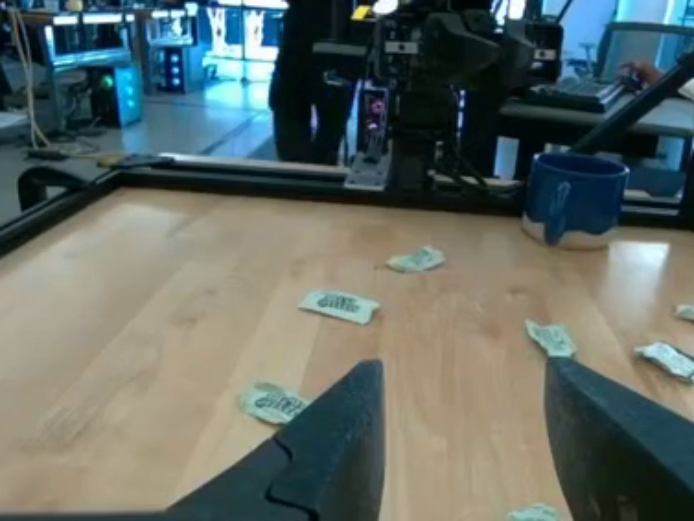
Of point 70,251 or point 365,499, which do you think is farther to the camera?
point 70,251

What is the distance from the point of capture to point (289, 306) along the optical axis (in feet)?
1.612

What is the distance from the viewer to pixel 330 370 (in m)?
0.406

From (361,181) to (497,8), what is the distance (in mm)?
272

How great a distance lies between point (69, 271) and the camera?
538mm

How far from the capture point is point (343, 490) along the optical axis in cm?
6.8

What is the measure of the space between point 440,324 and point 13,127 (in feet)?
12.601

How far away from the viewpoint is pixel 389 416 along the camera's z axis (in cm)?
36.0

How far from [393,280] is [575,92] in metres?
0.696

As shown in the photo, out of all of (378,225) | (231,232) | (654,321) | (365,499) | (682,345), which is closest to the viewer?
(365,499)

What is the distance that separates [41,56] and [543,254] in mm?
3918

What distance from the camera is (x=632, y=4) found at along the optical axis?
3.518 m

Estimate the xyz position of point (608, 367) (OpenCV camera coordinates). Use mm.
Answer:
(191, 78, 416)

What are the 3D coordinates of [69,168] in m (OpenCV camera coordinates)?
(-0.322, -0.107, 0.732)

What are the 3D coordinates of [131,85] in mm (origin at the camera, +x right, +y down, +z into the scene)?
(-1355, -1110, 3953)

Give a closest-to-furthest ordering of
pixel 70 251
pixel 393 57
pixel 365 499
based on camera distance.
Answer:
pixel 365 499
pixel 393 57
pixel 70 251

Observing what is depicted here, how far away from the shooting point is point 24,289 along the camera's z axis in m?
0.505

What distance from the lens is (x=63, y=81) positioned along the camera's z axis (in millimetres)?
3845

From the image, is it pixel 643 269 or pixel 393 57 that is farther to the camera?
pixel 643 269

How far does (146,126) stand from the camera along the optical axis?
3.815m

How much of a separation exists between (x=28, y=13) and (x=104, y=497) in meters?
3.933

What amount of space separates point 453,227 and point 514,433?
364 mm

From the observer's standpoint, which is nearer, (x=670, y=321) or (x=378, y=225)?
(x=670, y=321)
